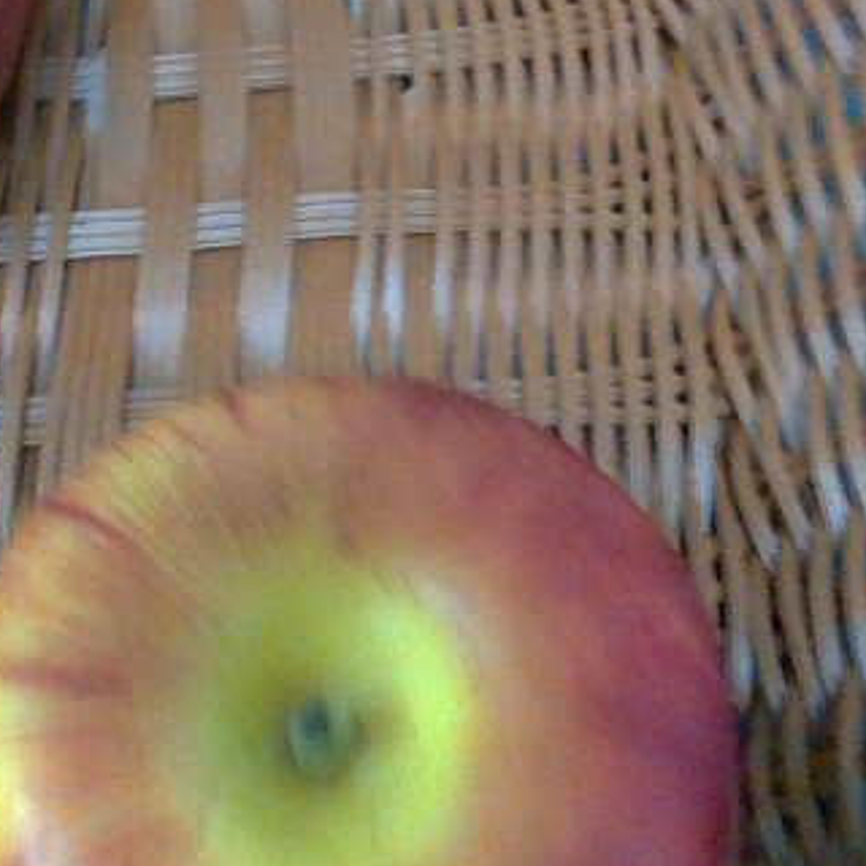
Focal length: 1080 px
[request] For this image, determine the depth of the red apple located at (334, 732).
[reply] 3.0 inches.
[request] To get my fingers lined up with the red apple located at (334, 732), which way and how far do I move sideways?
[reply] 0.3 inches left.
